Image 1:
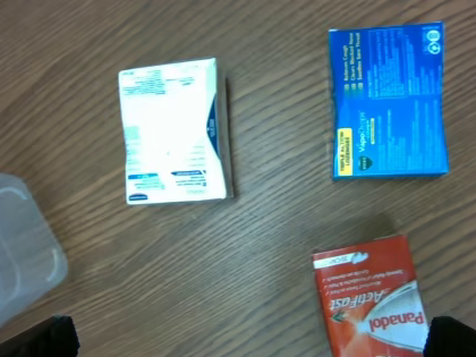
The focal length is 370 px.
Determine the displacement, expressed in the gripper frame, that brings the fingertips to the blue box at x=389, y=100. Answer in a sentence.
Head 103 mm right, 28 mm up and 203 mm forward.

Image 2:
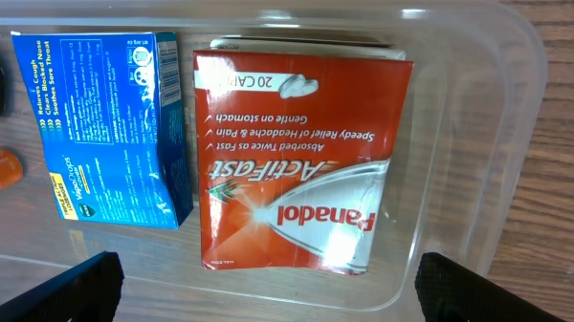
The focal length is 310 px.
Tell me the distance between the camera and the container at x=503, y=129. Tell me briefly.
166 mm.

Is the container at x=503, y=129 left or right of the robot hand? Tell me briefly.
Right, that's it.

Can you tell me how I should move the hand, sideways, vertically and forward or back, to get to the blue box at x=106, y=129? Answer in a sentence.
I'd say 86 mm left, 15 mm up and 86 mm forward.

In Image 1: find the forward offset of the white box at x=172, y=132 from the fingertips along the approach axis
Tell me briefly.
Estimated 212 mm.

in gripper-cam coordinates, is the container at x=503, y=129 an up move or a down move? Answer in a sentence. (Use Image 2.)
I'd say up.

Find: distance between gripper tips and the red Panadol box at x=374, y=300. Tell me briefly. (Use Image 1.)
approx 199 mm

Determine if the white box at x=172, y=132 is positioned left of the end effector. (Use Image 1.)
Yes

